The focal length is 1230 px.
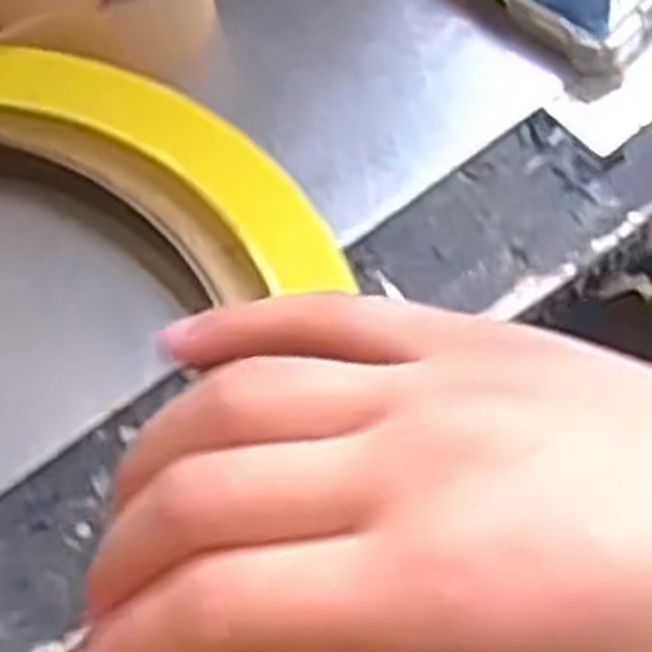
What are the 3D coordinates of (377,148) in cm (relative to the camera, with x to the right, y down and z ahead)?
(1.4, -4.7, 33.0)

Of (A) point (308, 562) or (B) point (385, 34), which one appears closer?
(A) point (308, 562)

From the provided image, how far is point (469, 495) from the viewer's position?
215 millimetres

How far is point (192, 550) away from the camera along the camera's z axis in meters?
0.226

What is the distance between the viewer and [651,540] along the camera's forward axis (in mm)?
214

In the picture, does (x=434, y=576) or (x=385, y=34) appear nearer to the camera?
(x=434, y=576)

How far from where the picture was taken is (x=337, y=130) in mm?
333

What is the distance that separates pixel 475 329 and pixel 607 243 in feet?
0.247

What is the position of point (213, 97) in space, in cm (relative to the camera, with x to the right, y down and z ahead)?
(-3.0, -6.2, 34.0)

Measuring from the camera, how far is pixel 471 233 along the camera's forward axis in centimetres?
31.6

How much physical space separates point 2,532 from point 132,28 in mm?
136

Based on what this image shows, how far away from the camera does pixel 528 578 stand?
0.678 feet

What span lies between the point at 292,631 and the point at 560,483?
0.176 ft

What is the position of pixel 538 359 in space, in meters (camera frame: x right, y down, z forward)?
(0.043, 0.007, 0.244)

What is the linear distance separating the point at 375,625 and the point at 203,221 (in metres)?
0.124

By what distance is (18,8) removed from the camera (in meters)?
0.332

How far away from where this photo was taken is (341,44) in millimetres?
349

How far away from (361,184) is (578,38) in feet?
0.239

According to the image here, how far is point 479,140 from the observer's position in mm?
329
